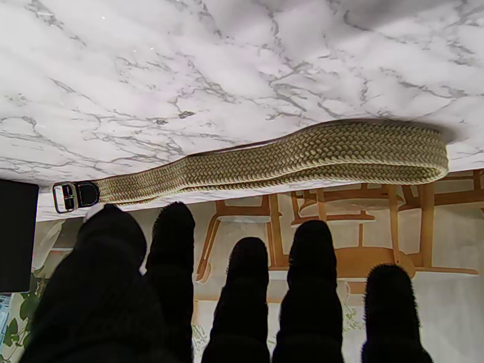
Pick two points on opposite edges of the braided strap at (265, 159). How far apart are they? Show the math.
Real span ≈ 27.3 cm
Edge pixels: (154, 167), (445, 147)
Span in pixels = √((445 − 154)² + (167 − 147)²) = 292 px
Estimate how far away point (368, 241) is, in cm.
61.2
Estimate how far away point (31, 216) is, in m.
0.449
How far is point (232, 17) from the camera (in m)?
0.146
